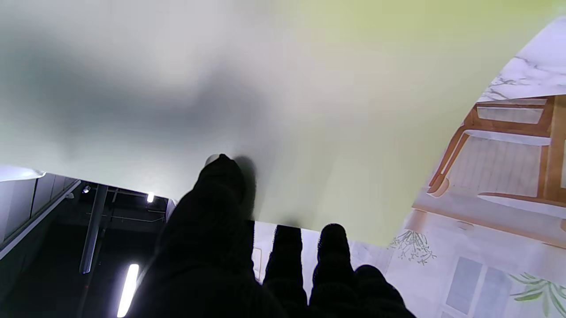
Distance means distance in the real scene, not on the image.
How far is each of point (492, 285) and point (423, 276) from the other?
0.11 meters

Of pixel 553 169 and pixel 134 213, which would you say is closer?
pixel 553 169

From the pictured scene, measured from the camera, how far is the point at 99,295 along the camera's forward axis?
3571 millimetres

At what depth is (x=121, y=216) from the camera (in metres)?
4.71

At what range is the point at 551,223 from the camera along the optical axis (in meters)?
0.39

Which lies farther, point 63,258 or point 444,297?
point 63,258

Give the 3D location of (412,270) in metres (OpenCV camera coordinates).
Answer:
(0.286, 0.215, 0.512)

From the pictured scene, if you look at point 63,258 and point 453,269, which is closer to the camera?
point 453,269

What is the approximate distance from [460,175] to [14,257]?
5.13 metres

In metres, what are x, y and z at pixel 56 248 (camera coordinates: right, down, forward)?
(-3.646, 1.310, 3.926)

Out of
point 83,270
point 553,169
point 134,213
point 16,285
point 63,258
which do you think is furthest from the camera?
point 134,213

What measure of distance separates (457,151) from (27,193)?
5072 mm

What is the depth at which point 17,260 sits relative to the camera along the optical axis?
3384 millimetres

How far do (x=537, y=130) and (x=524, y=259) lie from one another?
225mm

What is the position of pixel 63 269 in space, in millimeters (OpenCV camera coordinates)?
(-3341, 1571, 3715)

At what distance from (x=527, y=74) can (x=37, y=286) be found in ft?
17.05

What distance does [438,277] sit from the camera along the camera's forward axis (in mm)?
474

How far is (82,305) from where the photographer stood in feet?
11.15

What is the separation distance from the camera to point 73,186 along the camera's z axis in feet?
15.55

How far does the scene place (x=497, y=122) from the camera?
1.502 feet

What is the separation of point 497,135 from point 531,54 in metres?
0.29

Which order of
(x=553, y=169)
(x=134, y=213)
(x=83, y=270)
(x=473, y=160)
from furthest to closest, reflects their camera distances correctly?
1. (x=134, y=213)
2. (x=83, y=270)
3. (x=473, y=160)
4. (x=553, y=169)

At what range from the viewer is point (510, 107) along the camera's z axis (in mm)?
442
